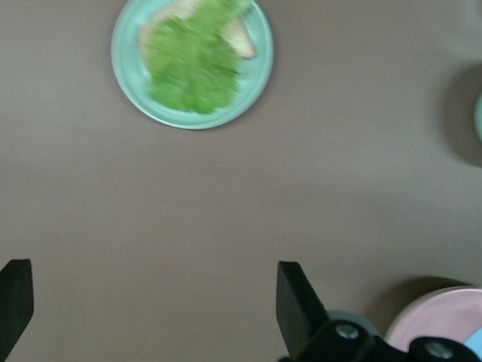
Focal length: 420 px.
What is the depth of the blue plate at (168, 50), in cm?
51.4
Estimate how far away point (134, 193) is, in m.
0.53
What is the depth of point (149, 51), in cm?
49.8
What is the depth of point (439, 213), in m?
0.50
